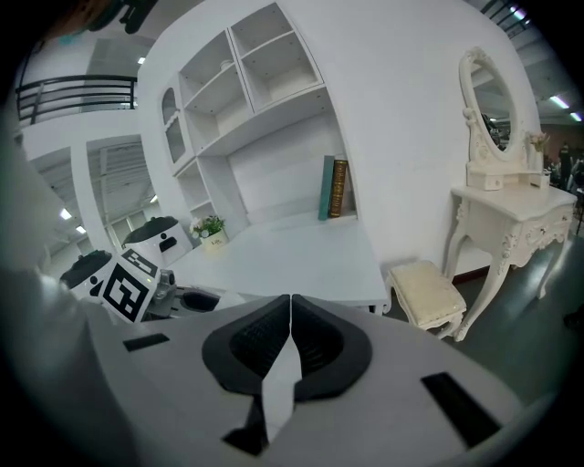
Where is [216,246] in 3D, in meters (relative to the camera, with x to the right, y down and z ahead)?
(-0.391, 0.083, 0.656)

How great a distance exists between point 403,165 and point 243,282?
2.814 ft

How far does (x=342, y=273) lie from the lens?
282 mm

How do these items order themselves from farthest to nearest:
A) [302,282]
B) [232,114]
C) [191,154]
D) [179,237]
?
1. [179,237]
2. [232,114]
3. [191,154]
4. [302,282]

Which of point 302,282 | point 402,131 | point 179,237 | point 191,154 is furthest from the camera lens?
point 179,237

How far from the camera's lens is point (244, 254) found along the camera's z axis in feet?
1.69

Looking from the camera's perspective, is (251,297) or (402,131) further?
(402,131)

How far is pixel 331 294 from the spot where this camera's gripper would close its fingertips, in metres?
0.17

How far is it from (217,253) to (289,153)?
0.64m

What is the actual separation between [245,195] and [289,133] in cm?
48.5

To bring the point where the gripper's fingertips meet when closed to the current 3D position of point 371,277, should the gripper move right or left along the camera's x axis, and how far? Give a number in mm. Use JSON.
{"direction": "right", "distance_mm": 161}

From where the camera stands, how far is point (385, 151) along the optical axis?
0.55m

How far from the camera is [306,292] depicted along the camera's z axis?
0.27 metres

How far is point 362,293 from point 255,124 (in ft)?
2.36

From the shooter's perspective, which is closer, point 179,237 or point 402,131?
point 402,131

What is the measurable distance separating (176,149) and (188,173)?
0.18 meters

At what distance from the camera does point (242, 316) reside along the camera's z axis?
0.218 ft

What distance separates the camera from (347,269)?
11.30 inches

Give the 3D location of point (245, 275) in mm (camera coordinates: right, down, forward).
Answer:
(-141, 131, 385)

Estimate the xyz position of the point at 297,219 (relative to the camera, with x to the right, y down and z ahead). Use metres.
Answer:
(0.026, -0.060, 0.729)

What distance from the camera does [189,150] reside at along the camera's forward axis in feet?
1.92

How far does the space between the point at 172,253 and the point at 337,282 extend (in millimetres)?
1307

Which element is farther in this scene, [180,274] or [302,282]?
[180,274]

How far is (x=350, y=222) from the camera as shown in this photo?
508mm

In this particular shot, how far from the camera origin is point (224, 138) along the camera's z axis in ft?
1.78

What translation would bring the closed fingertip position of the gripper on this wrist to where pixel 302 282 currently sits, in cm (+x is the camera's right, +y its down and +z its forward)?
(2.8, 6.1, 18.8)

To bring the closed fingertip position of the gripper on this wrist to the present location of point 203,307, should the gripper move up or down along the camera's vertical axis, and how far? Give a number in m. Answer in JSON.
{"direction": "down", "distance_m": 0.082}
